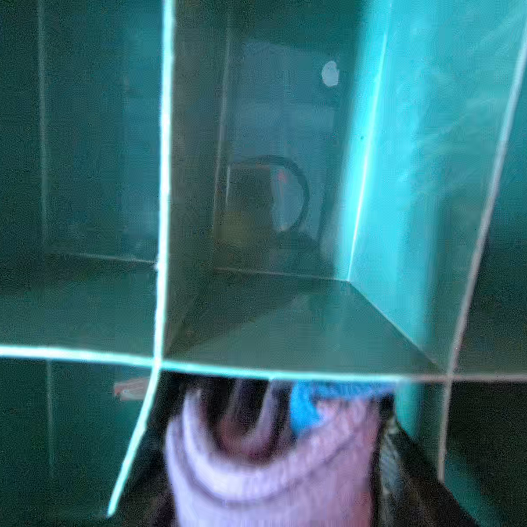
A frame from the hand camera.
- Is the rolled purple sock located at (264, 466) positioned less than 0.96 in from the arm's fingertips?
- nope
